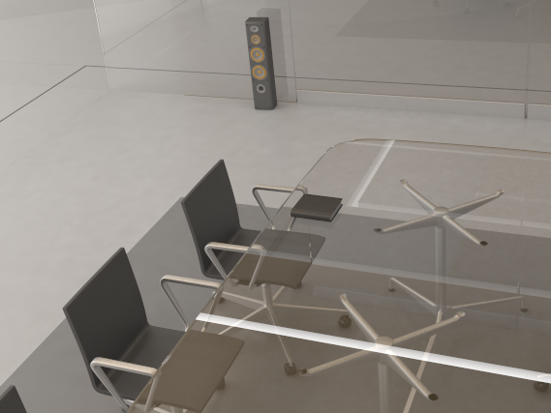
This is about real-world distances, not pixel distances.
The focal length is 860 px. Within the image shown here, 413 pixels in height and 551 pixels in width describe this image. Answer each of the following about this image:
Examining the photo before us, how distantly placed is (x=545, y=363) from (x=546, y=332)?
0.16m

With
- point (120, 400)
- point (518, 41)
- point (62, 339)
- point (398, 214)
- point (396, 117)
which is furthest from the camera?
point (396, 117)

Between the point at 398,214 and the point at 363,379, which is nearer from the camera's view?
the point at 363,379

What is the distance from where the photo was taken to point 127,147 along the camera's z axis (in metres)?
6.23

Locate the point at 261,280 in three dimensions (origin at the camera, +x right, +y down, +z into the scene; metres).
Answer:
(-0.05, 0.28, 3.31)

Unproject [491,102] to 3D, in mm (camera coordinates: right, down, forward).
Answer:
(1521, -739, 6053)

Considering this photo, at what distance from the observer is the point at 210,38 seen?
6.66 meters

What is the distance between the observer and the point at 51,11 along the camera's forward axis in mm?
6427

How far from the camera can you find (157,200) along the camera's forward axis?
18.0ft

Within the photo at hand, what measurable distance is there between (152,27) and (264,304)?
13.7 feet

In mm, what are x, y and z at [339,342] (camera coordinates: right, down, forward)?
(216, 461, 2942)

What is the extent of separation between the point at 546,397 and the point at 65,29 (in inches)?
199

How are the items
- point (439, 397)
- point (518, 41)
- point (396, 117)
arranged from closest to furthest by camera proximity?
point (439, 397)
point (518, 41)
point (396, 117)

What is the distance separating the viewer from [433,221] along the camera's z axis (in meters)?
3.56

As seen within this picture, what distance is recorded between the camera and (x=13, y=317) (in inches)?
177

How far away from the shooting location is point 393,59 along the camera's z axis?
6171 mm

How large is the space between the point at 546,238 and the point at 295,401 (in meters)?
1.29

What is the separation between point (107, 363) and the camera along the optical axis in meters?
3.08

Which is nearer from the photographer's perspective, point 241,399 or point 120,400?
point 241,399

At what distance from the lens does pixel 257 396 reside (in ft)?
9.03

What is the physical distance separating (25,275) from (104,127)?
6.62ft

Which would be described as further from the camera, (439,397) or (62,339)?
(62,339)

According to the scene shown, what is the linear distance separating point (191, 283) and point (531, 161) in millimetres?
1661
